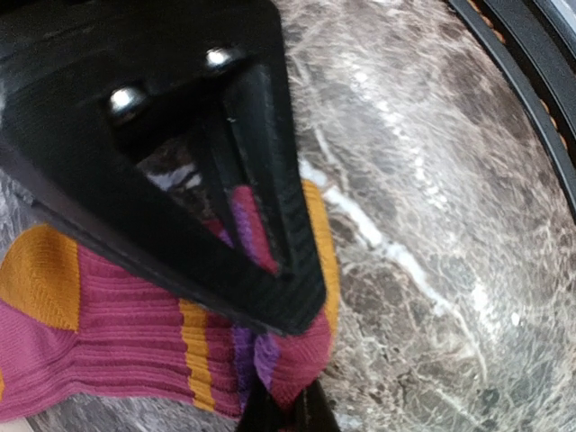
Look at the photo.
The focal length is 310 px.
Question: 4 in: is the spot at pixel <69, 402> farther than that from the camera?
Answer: Yes.

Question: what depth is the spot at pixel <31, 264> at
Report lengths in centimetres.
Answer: 10.2

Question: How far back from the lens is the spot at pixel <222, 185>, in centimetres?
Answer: 8.2

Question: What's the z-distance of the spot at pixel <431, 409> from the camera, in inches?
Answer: 3.6

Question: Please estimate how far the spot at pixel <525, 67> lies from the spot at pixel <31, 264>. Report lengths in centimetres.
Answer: 21.9

